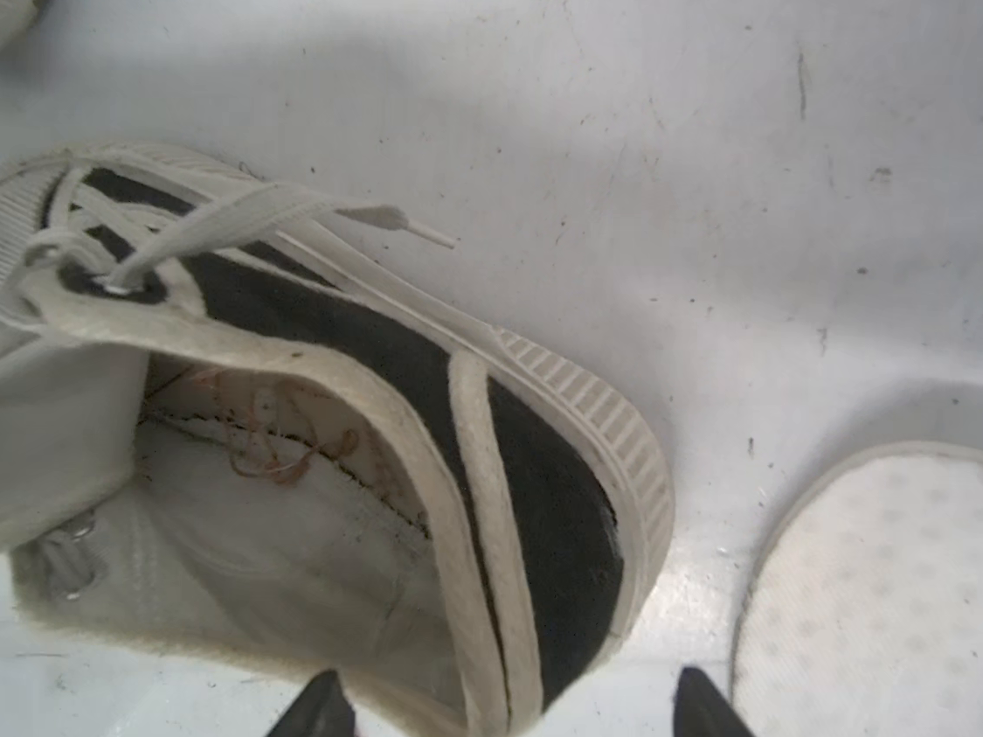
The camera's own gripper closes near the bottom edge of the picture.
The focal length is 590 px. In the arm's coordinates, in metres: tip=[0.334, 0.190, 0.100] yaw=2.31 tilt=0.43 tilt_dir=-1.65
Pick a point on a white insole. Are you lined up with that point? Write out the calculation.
White insole: pixel (905, 660)
Where the gripper would land: (533, 652)
Offset right in the image ~ 0.083 m
Offset up in the image ~ -0.029 m
Image right, in the arm's axes = (cos(yaw), sin(yaw)) = (cos(2.31), sin(2.31)) = (-0.674, 0.739)
Image up, in the arm's axes = (-sin(yaw), cos(yaw)) = (-0.739, -0.674)
Move = offset right * image right + offset up * image up = 0.083 * (-0.674, 0.739) + (-0.029) * (-0.739, -0.674) = (-0.035, 0.081) m
New position = tip + move = (0.334, 0.190) + (-0.035, 0.081) = (0.299, 0.271) m
Distance to move = sqrt((-0.035)**2 + 0.081**2) = 0.088 m
Lined up (within 0.02 m)? 0.088 >= 0.02, so no
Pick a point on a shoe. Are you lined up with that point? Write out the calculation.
Shoe: pixel (281, 470)
Where the gripper would land: (533, 652)
Offset right in the image ~ -0.092 m
Offset up in the image ~ 0.008 m
Image right, in the arm's axes = (cos(yaw), sin(yaw)) = (cos(2.31), sin(2.31)) = (-0.674, 0.739)
Image up, in the arm's axes = (-sin(yaw), cos(yaw)) = (-0.739, -0.674)
Move = offset right * image right + offset up * image up = -0.092 * (-0.674, 0.739) + 0.008 * (-0.739, -0.674) = (0.056, -0.073) m
New position = tip + move = (0.334, 0.190) + (0.056, -0.073) = (0.390, 0.117) m
Distance to move = sqrt(0.056**2 + (-0.073)**2) = 0.092 m
Lined up (within 0.02 m)? 0.092 >= 0.02, so no
